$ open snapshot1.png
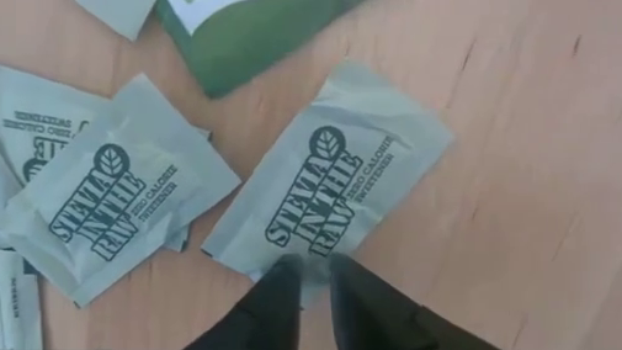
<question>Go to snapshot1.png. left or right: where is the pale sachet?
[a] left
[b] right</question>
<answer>a</answer>
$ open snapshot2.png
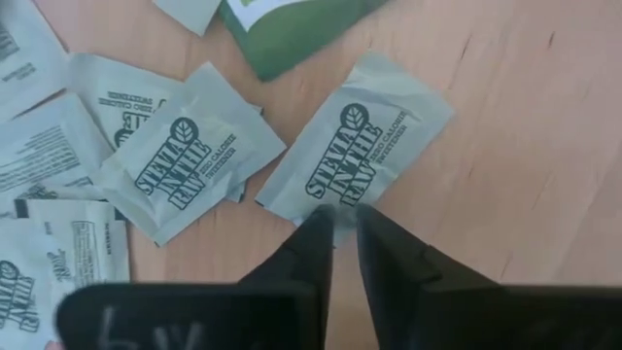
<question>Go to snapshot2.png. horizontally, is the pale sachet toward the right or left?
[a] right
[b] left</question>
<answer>b</answer>
